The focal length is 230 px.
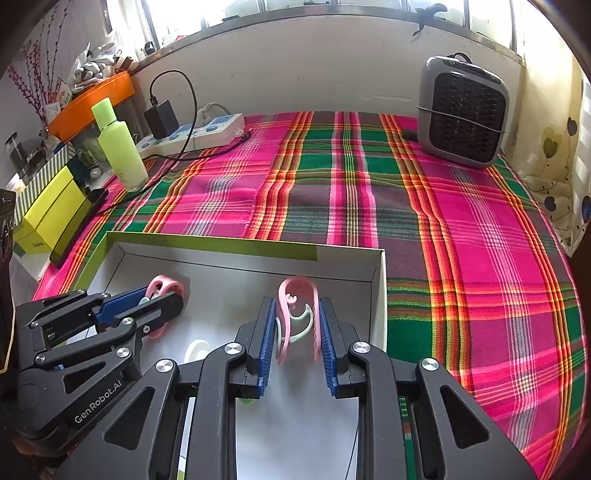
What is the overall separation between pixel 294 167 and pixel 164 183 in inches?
6.98

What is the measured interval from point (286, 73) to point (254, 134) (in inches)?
7.62

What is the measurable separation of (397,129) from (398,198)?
6.93 inches

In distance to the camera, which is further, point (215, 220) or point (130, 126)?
point (130, 126)

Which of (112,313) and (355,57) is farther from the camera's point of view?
(355,57)

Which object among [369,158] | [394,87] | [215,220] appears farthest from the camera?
[394,87]

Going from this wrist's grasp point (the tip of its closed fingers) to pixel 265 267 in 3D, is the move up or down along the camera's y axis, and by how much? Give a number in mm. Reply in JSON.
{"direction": "up", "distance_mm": 24}

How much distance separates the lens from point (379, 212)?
180mm

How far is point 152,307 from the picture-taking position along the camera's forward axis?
0.120m

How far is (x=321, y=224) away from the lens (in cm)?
18.3

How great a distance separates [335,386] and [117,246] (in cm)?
23.3

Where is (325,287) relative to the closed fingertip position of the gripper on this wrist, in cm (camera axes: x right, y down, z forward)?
(1.9, -1.1, 1.6)

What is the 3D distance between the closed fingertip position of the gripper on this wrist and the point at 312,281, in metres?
0.027

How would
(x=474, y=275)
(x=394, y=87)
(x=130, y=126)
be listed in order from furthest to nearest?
(x=130, y=126), (x=394, y=87), (x=474, y=275)

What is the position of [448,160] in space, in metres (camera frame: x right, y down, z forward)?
(0.197, -0.111, 0.226)

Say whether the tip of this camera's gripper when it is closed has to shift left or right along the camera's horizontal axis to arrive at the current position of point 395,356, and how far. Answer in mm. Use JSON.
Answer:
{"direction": "right", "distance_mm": 59}

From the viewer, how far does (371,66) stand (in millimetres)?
319

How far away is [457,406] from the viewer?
4.4cm

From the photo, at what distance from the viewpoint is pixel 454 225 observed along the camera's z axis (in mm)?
164

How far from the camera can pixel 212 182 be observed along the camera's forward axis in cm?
23.5

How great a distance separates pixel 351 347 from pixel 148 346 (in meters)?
0.145

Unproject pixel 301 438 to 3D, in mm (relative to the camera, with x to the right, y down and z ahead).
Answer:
(4, 103, 91)

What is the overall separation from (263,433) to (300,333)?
0.213 ft

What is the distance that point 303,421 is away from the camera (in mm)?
98

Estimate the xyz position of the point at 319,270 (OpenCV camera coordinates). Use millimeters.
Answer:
(16, 14, 142)

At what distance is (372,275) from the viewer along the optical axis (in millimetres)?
136

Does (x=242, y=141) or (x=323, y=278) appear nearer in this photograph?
(x=323, y=278)
